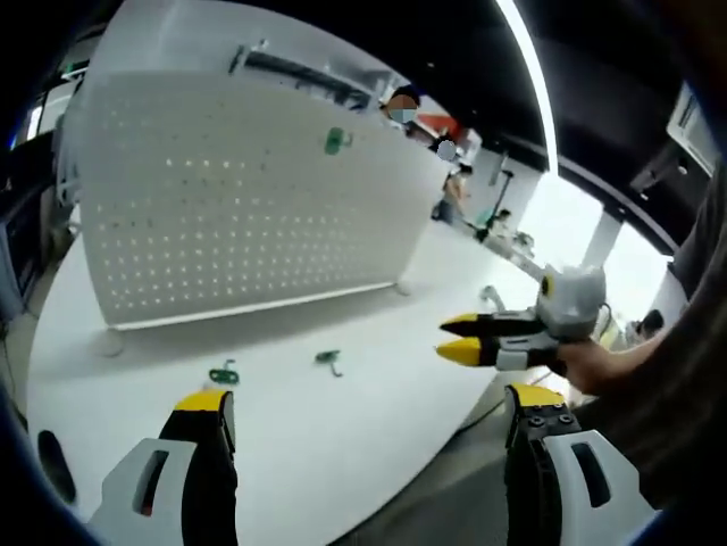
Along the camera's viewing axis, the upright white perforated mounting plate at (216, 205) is 26.9 centimetres out.
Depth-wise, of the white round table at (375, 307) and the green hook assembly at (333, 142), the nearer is the green hook assembly.
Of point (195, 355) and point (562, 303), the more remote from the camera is point (195, 355).
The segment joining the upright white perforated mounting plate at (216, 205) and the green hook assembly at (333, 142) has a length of 19.6 centimetres.
